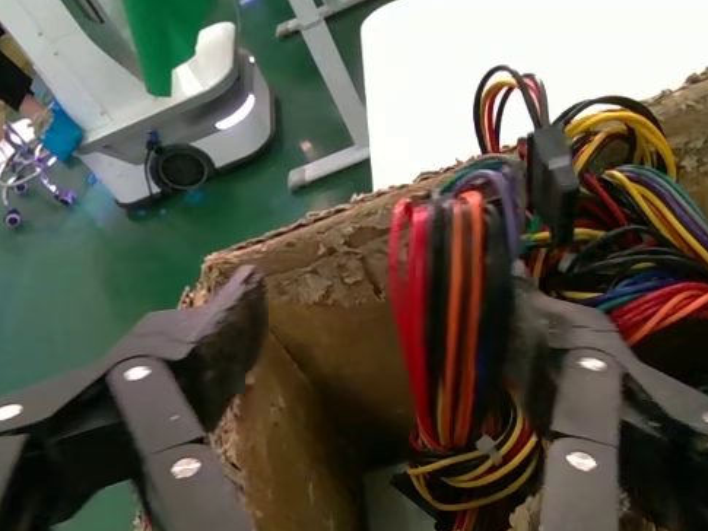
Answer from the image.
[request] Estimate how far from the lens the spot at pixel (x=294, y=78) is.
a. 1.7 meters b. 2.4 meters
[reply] b
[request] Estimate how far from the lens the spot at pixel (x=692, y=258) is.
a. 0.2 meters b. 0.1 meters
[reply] a
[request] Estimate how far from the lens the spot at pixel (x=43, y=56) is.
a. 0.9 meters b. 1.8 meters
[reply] b
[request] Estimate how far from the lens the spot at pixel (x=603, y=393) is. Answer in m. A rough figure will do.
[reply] 0.1 meters.
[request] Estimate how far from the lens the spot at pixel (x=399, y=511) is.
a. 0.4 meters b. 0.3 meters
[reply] b
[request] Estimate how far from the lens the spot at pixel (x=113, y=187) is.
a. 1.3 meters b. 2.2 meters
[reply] b
